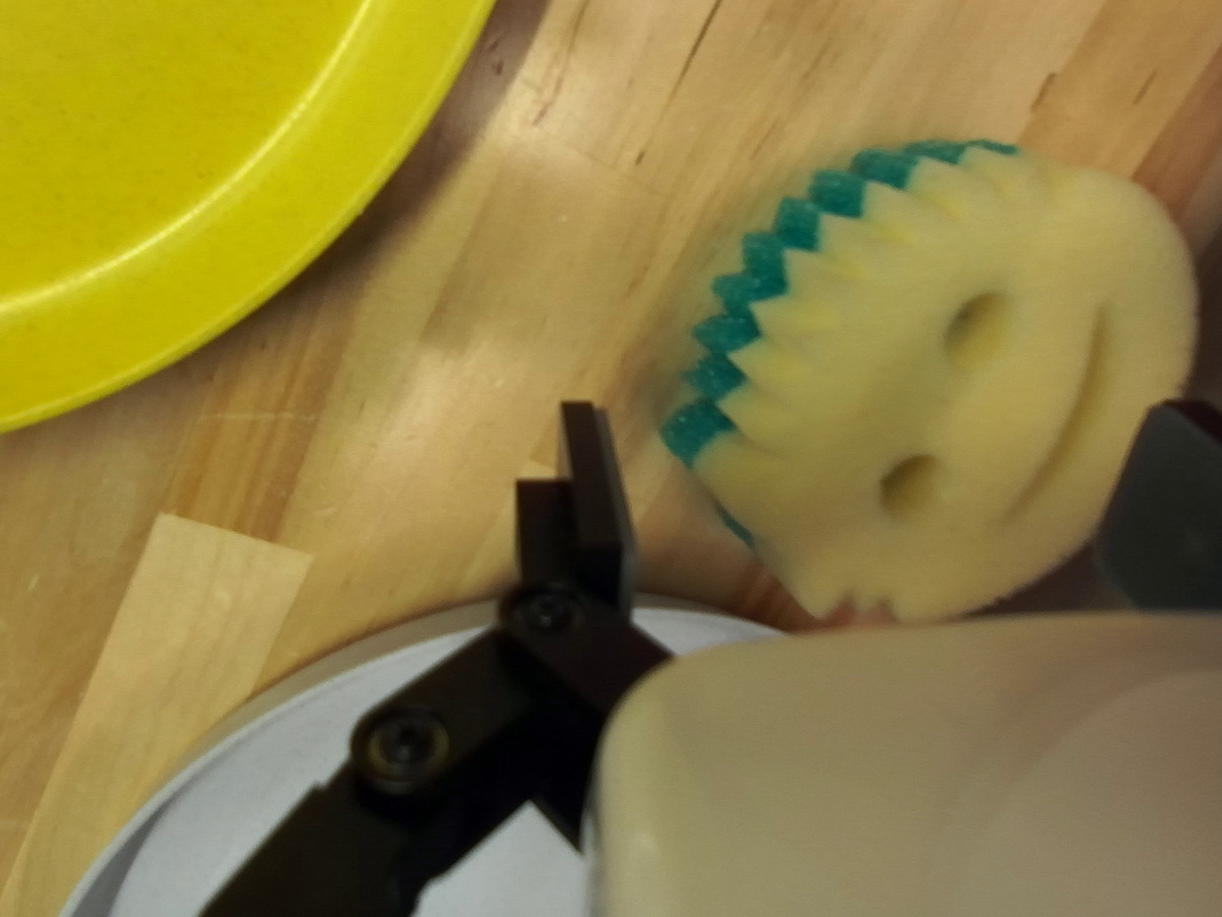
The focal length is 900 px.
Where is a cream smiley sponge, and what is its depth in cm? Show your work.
Location: (949, 339)
Opposite edges: (790, 589), (1053, 163)
Span in pixels = √((1053 − 790)² + (589 − 163)²) = 501 px
Actual span ≈ 9.6 cm
Distance from the camera = focal length × actual span / span in pixels = 900 × 9.6 / 501 = 17.2 cm
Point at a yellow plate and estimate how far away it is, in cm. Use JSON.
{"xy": [15, 186], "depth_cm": 15.4}
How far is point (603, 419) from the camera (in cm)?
13.4
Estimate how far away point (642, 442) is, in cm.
21.1
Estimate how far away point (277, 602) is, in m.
0.205
